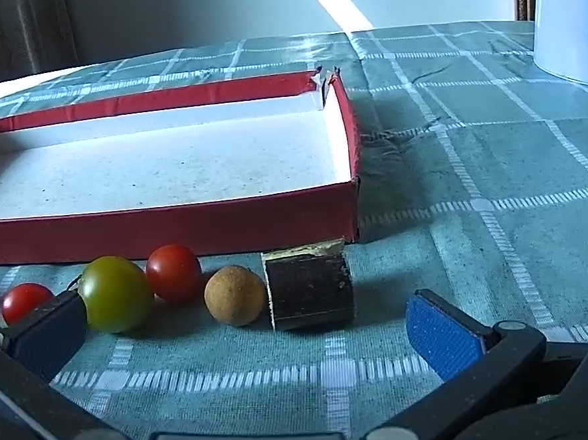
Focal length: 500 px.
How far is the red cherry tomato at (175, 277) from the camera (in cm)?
22.9
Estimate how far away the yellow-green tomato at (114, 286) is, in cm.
22.1
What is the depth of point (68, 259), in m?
0.260
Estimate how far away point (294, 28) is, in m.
1.186
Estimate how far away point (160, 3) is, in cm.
126.8
